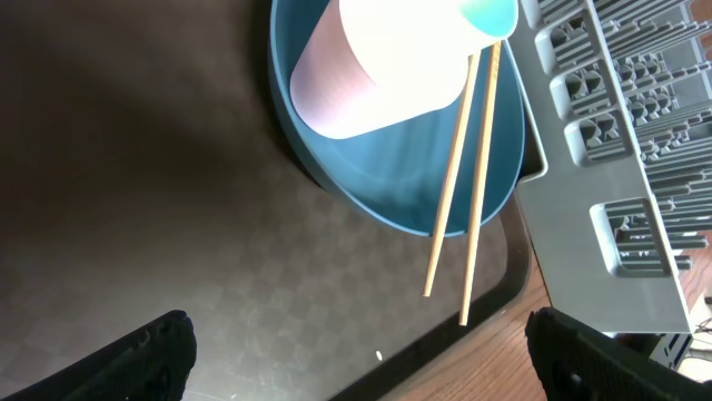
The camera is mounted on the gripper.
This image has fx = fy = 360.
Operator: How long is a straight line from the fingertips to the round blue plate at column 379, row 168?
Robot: I'd put it at 167 mm.
